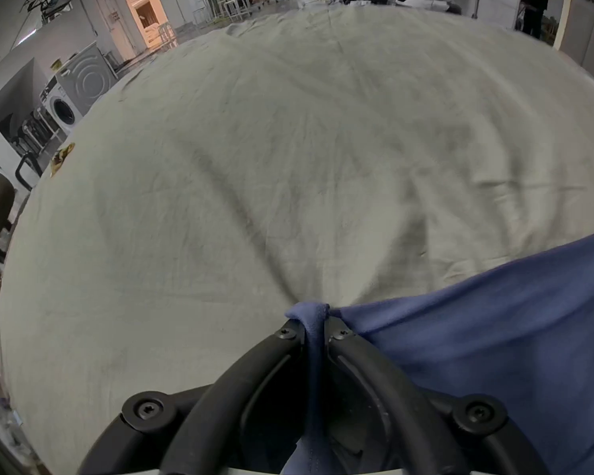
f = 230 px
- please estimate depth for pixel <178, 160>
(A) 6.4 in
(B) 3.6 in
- A
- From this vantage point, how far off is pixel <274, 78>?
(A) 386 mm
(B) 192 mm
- B
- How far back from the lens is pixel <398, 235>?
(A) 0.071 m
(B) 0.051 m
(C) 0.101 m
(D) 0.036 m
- C
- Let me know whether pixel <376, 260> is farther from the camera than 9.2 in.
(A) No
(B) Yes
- A
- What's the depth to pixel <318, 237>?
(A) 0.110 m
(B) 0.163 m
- A
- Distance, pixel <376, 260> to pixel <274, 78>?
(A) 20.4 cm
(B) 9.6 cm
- A
